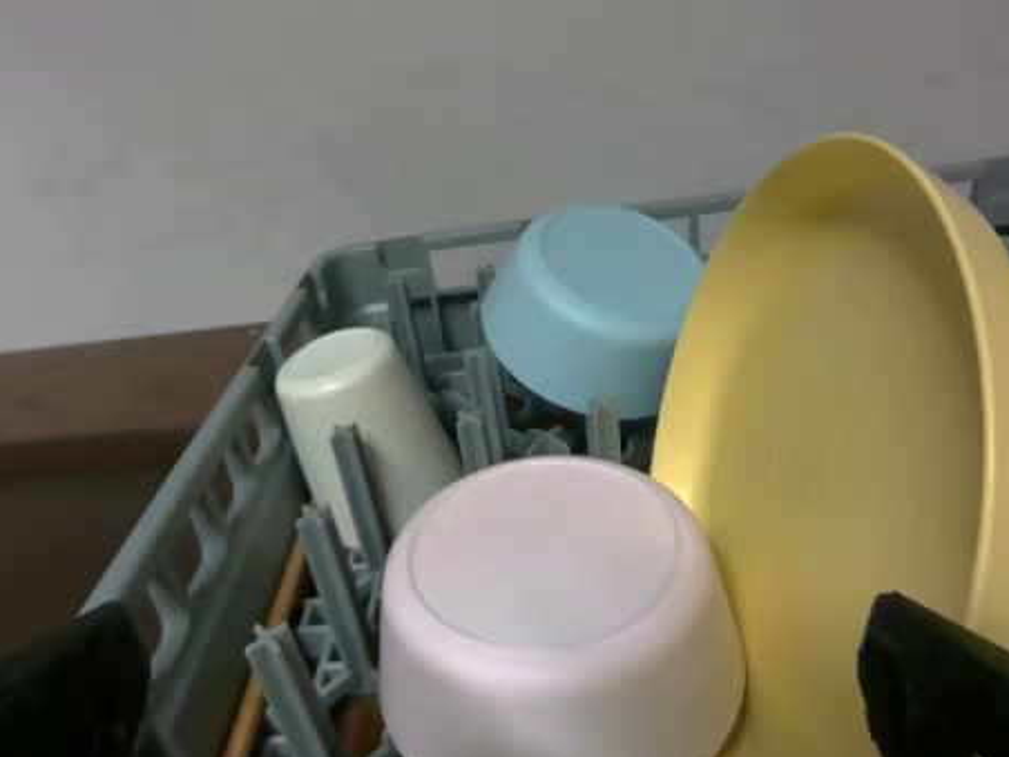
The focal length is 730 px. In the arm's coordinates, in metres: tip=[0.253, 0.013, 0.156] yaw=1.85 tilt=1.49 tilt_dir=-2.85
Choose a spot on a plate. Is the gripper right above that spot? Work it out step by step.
Plate: pixel (878, 425)
Spot straight below the gripper: below the image
Offset right in the image ≈ 0.094 m
Offset up in the image ≈ 0.094 m
Image right, in the arm's axes = (cos(yaw), sin(yaw)) = (cos(1.85), sin(1.85)) = (-0.276, 0.961)
Image up, in the arm's axes = (-sin(yaw), cos(yaw)) = (-0.961, -0.276)
Move = offset right × image right + offset up × image up = 0.094 × (-0.276, 0.961) + 0.094 × (-0.961, -0.276) = (-0.116, 0.064) m
Target = tip + move = (0.253, 0.013) + (-0.116, 0.064) = (0.137, 0.077) m
Length of the move = √((-0.116)² + 0.064²) = 0.132 m
Lined up (within 0.02 m)? 0.132 ≥ 0.02, so no
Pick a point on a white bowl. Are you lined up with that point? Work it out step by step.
White bowl: pixel (550, 626)
Spot straight below the gripper: below the image
Offset right in the image ≈ 0.004 m
Offset up in the image ≈ 0.072 m
Image right, in the arm's axes = (cos(yaw), sin(yaw)) = (cos(1.85), sin(1.85)) = (-0.276, 0.961)
Image up, in the arm's axes = (-sin(yaw), cos(yaw)) = (-0.961, -0.276)
Move = offset right × image right + offset up × image up = 0.004 × (-0.276, 0.961) + 0.072 × (-0.961, -0.276) = (-0.070, -0.016) m
Target = tip + move = (0.253, 0.013) + (-0.070, -0.016) = (0.183, -0.003) m
Length of the move = √((-0.070)² + (-0.016)²) = 0.072 m
Lined up (within 0.02 m)? 0.072 ≥ 0.02, so no
